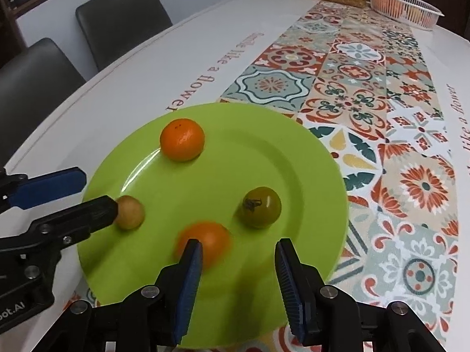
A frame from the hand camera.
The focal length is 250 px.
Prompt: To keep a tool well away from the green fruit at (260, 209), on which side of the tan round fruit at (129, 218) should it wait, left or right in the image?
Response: left

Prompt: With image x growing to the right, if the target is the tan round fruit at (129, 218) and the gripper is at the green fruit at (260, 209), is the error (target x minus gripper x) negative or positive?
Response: negative

